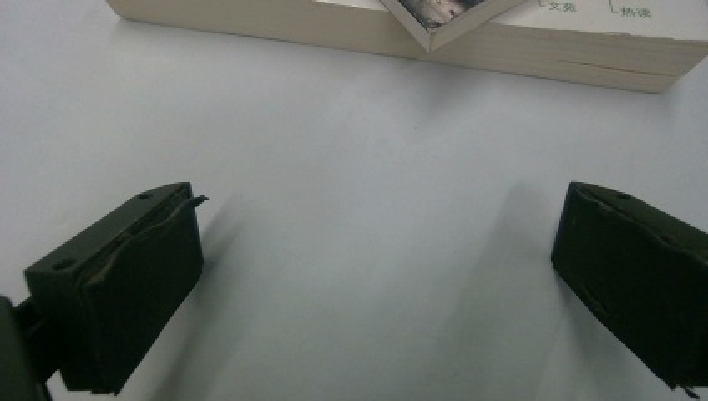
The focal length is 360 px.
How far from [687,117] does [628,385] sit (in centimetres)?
8.5

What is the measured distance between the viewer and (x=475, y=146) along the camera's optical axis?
0.356ft

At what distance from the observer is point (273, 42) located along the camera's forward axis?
0.124 metres

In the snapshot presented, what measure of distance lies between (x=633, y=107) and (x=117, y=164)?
0.524 feet

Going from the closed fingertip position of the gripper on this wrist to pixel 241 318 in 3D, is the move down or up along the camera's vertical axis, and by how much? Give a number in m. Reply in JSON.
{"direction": "down", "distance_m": 0.022}

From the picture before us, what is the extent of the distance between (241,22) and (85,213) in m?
0.075

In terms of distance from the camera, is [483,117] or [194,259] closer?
[194,259]

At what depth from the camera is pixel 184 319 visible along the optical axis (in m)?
0.090

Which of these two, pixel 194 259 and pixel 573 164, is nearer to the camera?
pixel 194 259

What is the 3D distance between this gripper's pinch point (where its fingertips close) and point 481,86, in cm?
5.5

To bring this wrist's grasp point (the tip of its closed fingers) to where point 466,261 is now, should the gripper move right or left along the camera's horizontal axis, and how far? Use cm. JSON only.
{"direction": "right", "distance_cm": 2.0}

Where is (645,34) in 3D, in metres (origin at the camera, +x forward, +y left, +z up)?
(0.101, -0.082, 0.047)

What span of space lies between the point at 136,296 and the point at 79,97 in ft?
0.286

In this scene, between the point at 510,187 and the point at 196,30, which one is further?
the point at 196,30

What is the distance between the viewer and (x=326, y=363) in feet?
0.283

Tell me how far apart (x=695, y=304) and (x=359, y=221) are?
0.068m

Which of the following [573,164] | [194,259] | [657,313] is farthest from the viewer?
[573,164]

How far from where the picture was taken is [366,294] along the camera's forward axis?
9.2cm

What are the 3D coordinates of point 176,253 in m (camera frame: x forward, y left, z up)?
(0.075, 0.037, -0.011)

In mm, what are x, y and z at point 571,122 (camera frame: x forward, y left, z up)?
(112, -68, 24)

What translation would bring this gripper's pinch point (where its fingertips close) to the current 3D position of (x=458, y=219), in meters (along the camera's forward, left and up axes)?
(-0.014, -0.019, 0.002)

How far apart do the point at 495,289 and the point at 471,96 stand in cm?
6.1

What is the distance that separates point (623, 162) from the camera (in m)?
0.107

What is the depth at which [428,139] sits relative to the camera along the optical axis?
109mm

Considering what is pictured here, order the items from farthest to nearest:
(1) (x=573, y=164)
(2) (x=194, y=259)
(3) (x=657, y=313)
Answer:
(1) (x=573, y=164) > (2) (x=194, y=259) > (3) (x=657, y=313)

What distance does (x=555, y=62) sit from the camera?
0.112 m

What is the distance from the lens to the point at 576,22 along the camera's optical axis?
0.341 feet
